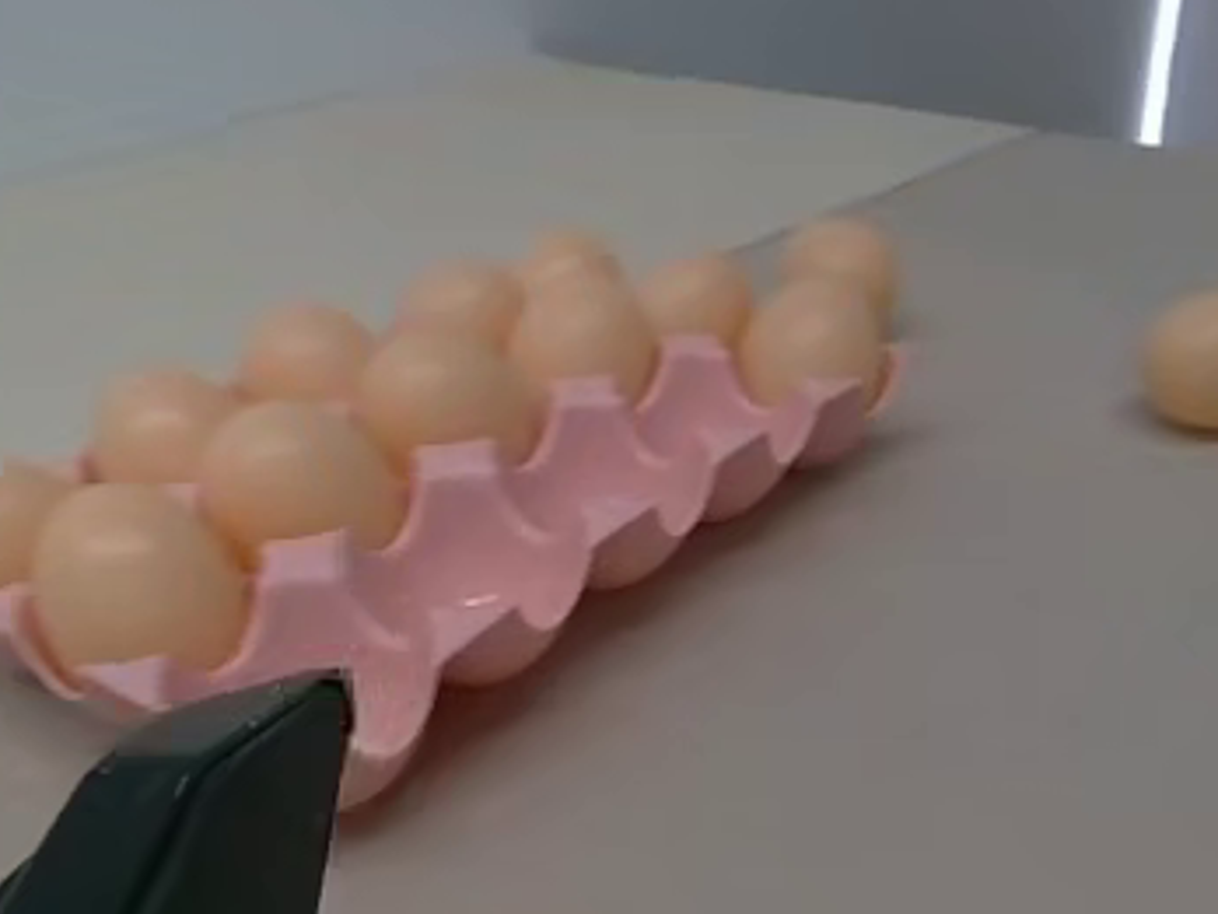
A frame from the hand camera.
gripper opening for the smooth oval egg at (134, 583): 3.9 centimetres
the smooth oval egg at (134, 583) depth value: 26.2 centimetres
